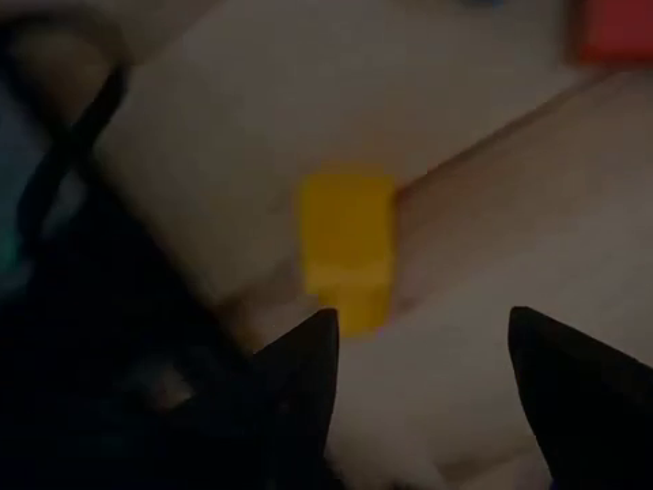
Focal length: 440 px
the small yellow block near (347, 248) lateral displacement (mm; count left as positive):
23
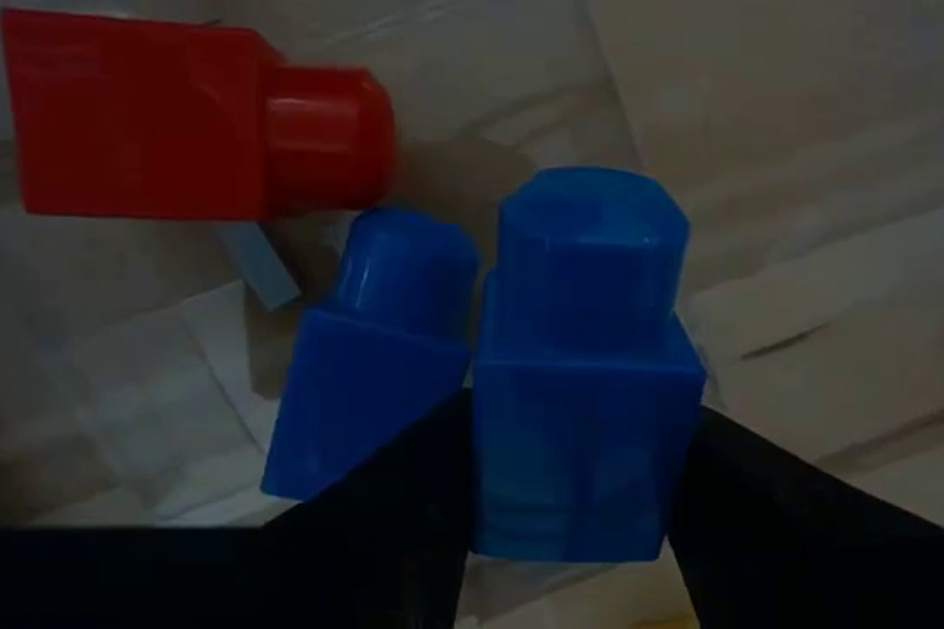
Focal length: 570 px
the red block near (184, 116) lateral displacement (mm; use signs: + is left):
65
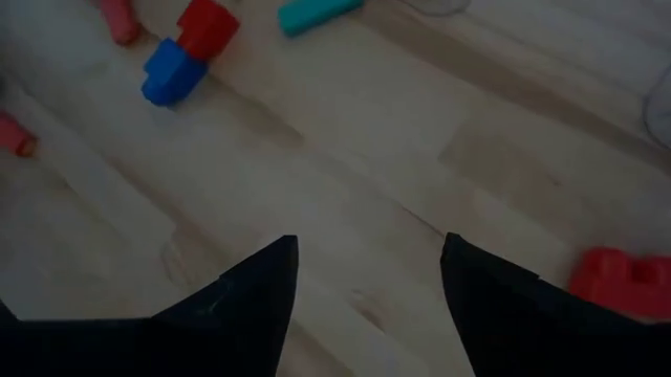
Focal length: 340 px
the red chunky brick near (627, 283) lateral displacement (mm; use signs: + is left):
-174
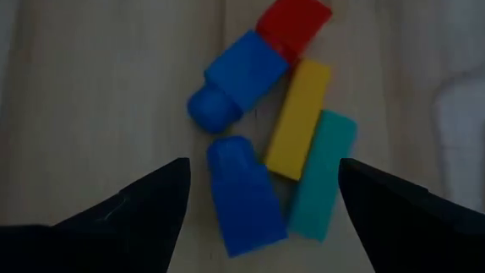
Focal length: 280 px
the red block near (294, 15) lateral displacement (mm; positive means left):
-22
